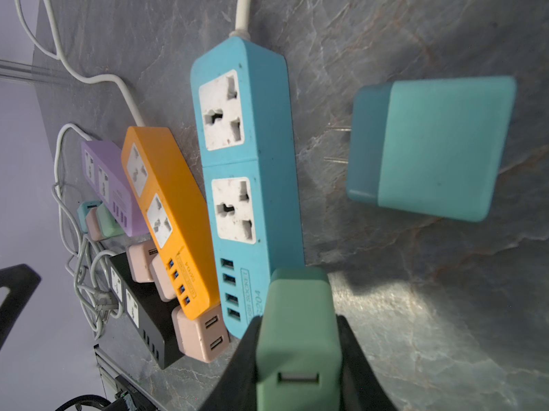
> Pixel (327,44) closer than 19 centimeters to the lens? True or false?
True.
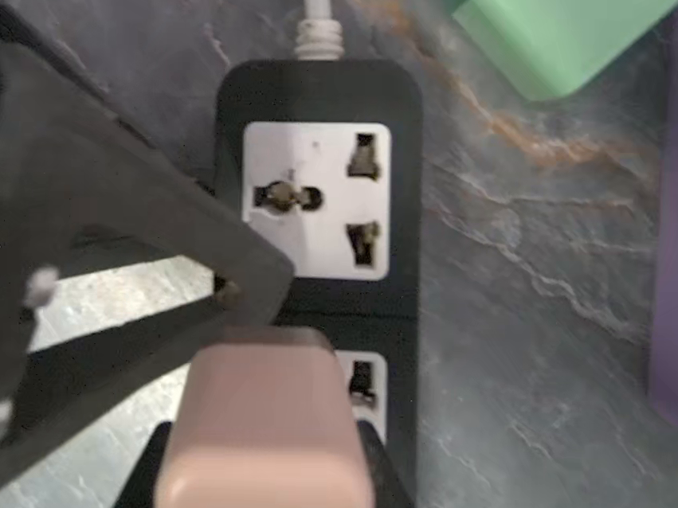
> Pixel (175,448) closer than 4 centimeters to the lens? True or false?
False.
